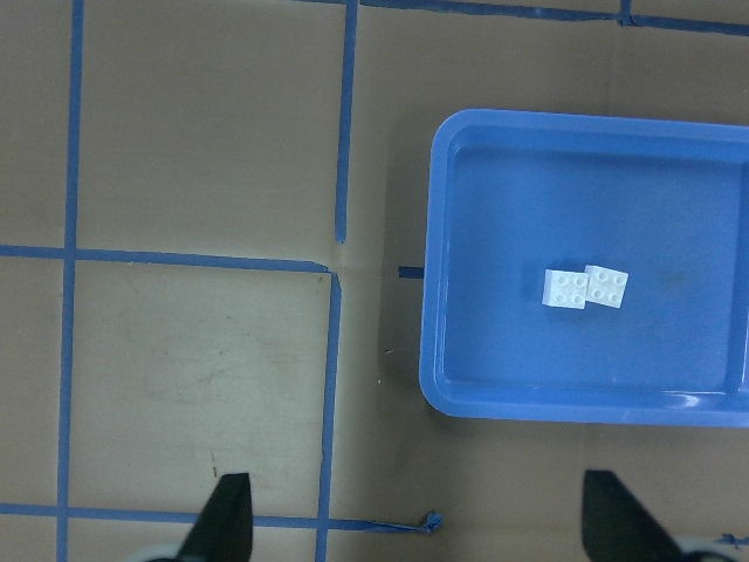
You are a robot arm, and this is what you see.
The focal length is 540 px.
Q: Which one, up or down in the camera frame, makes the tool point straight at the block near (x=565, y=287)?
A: Up.
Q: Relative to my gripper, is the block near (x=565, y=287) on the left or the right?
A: Right.
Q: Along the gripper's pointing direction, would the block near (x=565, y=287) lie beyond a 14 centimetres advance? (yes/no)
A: Yes.
